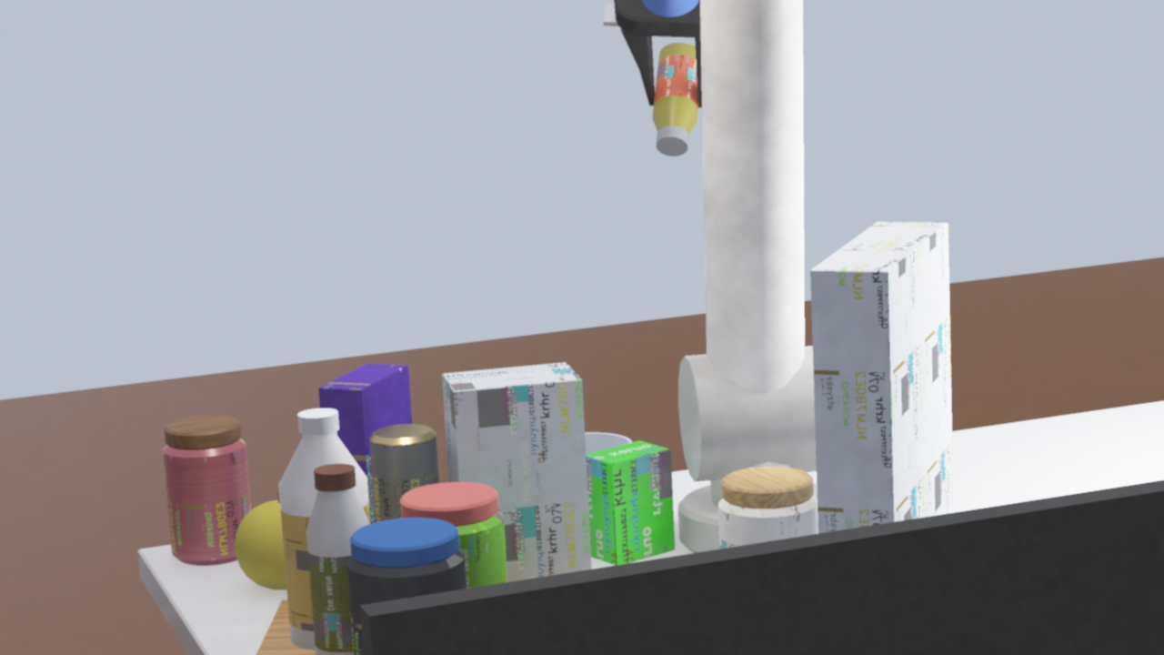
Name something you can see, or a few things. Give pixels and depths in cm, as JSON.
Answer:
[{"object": "jar", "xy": [205, 488], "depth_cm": 205.2}]

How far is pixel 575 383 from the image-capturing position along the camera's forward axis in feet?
6.266

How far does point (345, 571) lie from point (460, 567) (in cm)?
10.0

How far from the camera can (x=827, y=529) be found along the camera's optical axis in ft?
5.661

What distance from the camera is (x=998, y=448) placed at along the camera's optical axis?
231.3 cm

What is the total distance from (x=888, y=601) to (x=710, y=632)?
10.8 cm

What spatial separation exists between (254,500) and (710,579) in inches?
154.29

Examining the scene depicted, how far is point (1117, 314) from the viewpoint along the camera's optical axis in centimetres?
656.6

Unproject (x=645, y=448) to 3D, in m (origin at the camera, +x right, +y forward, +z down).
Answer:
(0.053, 2.036, 0.101)

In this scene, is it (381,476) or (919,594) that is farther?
(381,476)

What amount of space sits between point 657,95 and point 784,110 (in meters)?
0.389

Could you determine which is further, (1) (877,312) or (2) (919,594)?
(1) (877,312)

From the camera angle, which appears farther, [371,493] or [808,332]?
[808,332]

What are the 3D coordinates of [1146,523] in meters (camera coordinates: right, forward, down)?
(0.329, 1.430, 0.114)

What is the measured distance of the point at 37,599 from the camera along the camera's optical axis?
15.022 feet

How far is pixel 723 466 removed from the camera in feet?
6.593

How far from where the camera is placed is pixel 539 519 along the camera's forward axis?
1.926m

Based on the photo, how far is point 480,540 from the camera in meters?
1.802
